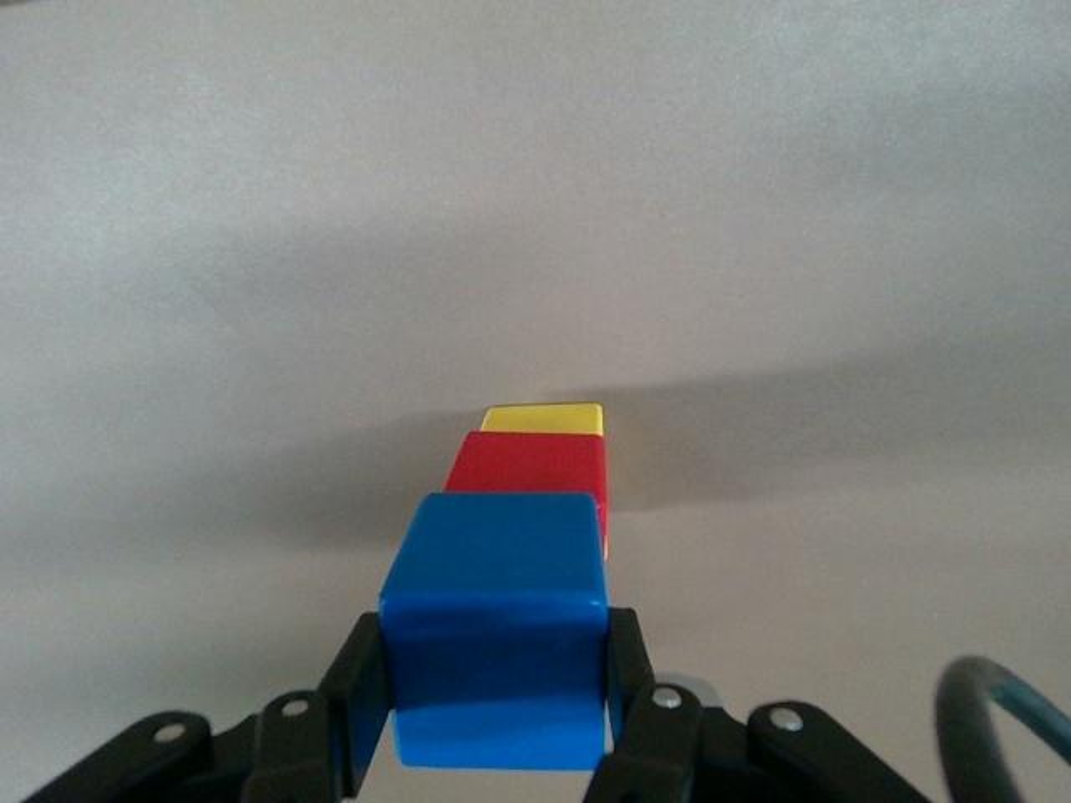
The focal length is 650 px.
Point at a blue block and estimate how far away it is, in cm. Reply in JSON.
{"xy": [497, 621], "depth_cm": 13.8}
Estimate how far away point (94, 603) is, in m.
0.342
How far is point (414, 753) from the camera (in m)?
0.150
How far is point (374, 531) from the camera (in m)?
0.311
